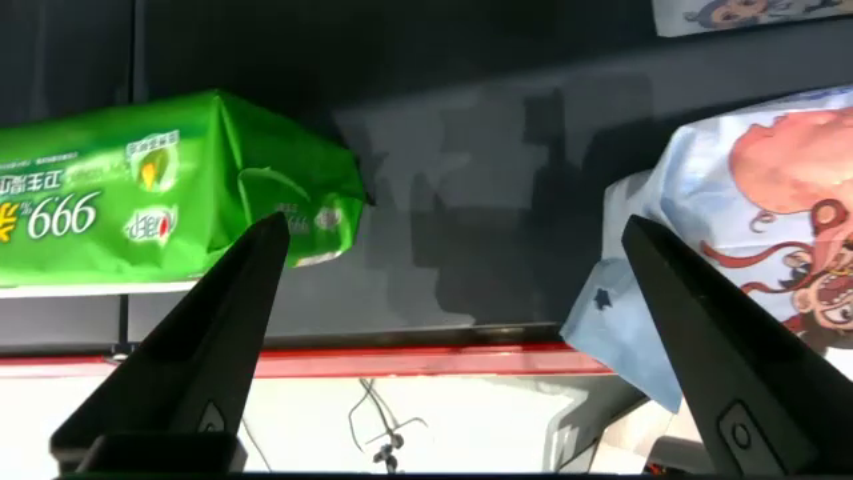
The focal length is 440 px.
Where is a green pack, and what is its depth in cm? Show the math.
Pixel: (140, 182)
Edges: (164, 101), (186, 278)
Size in the image = √((186 - 164)² + (278 - 101)²) = 178 px
Real size ≈ 6.6 cm
Depth = focal length · real size / size in the image = 440 · 6.6 / 178 = 16.3 cm
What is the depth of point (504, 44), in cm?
23.5
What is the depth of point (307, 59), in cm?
26.6
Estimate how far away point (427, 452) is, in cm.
116.1
